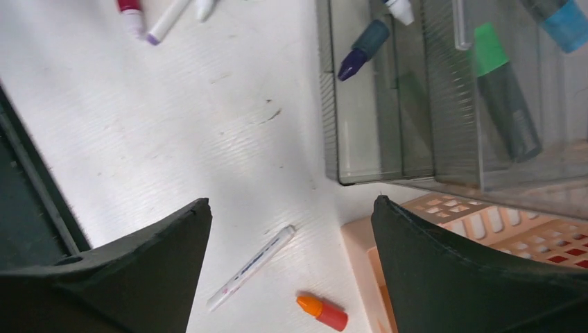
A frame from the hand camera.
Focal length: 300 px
Prompt: Looking at this photo, what's the depth of the white pen near <274, 245>? A rough figure will do. Don't use digits.
Response: thirty-two centimetres

Prompt: how much further forward from the jaw tips to the blue cap near <564, 26>
A rough figure will do. Don't use digits.
Response: fourteen centimetres

Prompt: How far should the hand move laterally to line up with the white pen near <274, 245>? A rough figure will do. Don't use digits.
Response: two centimetres to the left

